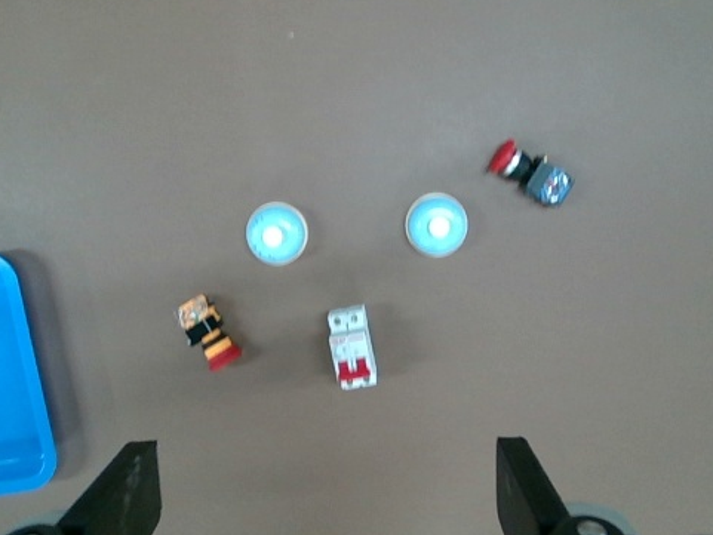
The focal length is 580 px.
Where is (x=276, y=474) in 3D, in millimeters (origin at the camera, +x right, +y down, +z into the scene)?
(-89, 230, 648)

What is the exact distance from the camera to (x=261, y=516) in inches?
25.82

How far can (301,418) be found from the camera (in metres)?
0.64

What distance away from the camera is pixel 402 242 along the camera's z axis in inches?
23.84

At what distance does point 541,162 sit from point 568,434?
0.973ft

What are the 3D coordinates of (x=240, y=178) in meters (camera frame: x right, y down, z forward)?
(-0.122, -0.094, 0.605)

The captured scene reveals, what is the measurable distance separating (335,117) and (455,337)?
0.26m

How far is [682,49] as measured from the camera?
56.2cm

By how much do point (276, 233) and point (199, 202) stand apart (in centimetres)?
10.5

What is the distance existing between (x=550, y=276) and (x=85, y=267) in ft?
1.64

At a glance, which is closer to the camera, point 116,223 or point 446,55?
point 446,55

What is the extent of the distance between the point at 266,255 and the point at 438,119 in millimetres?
225

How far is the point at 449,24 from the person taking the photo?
1.874 feet

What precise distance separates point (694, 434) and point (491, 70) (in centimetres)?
44.7

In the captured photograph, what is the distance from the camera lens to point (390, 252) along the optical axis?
23.92 inches

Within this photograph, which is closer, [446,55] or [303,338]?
[446,55]

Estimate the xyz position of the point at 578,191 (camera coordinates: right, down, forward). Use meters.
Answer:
(0.231, -0.079, 0.588)

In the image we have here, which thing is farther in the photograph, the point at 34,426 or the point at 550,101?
the point at 34,426

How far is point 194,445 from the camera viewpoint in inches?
25.50

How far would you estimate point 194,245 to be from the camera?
0.62m

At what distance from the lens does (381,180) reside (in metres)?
0.60
